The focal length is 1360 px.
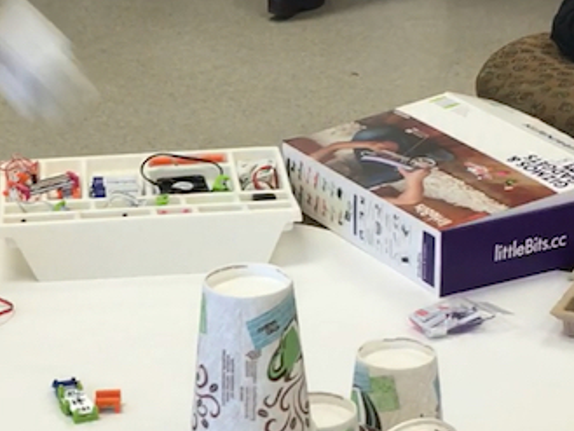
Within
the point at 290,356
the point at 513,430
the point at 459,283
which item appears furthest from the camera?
the point at 459,283

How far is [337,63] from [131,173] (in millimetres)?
2295

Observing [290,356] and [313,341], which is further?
[313,341]

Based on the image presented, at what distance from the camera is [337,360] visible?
47.9 inches

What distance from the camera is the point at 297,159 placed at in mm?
1494

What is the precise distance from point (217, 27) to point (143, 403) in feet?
9.71

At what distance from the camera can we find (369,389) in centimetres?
98

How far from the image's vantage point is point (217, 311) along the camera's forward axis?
834mm

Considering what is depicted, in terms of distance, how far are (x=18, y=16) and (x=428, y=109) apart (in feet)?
1.60

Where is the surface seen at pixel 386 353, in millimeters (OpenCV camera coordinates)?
(73, 102, 1007)

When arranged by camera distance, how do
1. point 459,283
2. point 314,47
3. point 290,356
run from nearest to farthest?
point 290,356
point 459,283
point 314,47

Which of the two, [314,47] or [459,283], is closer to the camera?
[459,283]

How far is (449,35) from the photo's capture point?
3.90 m

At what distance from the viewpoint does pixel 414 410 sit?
99cm

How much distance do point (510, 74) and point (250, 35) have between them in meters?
1.78

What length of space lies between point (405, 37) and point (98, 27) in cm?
90

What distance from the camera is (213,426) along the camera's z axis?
2.74 feet

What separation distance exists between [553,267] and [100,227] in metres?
0.46

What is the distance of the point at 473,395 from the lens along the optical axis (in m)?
1.16

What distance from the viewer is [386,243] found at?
1.38m

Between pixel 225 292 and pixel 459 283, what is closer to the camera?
pixel 225 292

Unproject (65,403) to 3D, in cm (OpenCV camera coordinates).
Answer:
(-19, 16, 114)

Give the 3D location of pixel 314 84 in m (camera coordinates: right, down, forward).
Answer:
(0.07, -0.34, 3.60)
